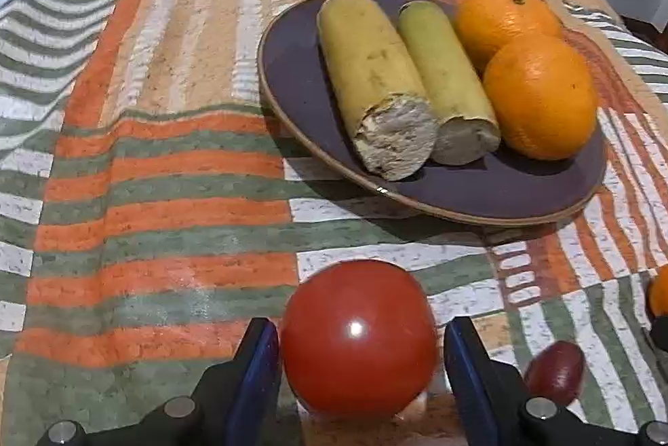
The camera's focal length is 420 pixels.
Query: If the image is cropped to the columns between its left edge and the red tomato located at (357, 328)'s center, is the orange located at (538, 83)'s center inside the crop?
Result: no
Query: If the photo is revealed on screen with an upward wipe, which of the orange located at (538, 83) or the red tomato located at (357, 328) shows up first?
Result: the red tomato
Query: If this photo were mirrored left-to-right, would the red tomato located at (357, 328) appear on the left or right of the orange located at (538, 83)?
Result: right
Query: For which would a laser rangefinder at the camera measure a shorter light flight time: the red tomato located at (357, 328) or the orange located at (538, 83)?
Result: the red tomato
